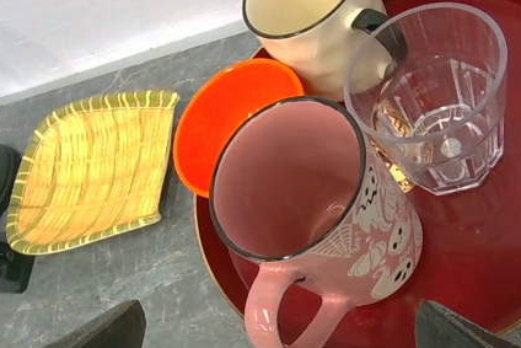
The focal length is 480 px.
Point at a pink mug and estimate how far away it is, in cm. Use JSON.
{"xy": [307, 202], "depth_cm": 30.6}
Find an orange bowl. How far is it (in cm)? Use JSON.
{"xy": [253, 84], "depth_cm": 36.2}
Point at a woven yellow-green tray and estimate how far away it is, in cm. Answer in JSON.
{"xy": [89, 182], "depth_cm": 50.0}
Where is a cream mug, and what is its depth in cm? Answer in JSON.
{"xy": [313, 4], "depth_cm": 34.5}
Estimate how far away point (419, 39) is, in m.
0.279
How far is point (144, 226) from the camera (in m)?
0.447
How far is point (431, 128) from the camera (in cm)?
32.7
